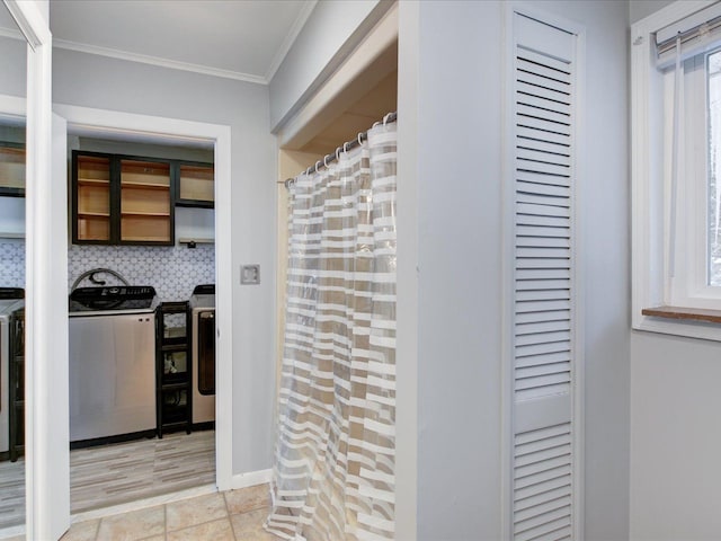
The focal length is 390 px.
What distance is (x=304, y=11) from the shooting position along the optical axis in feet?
5.96

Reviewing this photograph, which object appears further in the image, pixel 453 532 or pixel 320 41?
pixel 320 41

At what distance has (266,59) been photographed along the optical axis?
2.27 m

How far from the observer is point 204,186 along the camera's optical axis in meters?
3.84

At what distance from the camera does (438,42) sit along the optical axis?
1055mm

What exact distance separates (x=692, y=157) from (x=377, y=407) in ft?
4.33

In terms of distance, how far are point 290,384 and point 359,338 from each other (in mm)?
793

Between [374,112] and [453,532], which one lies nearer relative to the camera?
[453,532]

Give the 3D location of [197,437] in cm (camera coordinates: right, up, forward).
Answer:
(-135, -139, 327)

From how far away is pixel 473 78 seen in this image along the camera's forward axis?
1103mm

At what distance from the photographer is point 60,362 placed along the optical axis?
200cm

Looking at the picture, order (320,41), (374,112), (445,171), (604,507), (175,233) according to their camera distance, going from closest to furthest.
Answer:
(445,171)
(604,507)
(320,41)
(374,112)
(175,233)

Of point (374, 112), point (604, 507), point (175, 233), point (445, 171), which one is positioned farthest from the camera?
point (175, 233)

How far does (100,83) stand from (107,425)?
2467 mm

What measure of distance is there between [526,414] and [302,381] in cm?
119

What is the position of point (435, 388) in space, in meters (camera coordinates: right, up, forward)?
(0.20, -0.31, 1.05)

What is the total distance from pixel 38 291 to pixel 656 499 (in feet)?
7.41

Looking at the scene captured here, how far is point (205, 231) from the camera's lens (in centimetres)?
396

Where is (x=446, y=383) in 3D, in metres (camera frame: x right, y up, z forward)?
(0.23, -0.31, 1.06)

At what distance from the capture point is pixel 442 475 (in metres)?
1.06

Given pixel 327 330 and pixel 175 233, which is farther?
pixel 175 233

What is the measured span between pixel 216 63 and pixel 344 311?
170 cm

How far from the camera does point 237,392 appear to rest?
2459mm
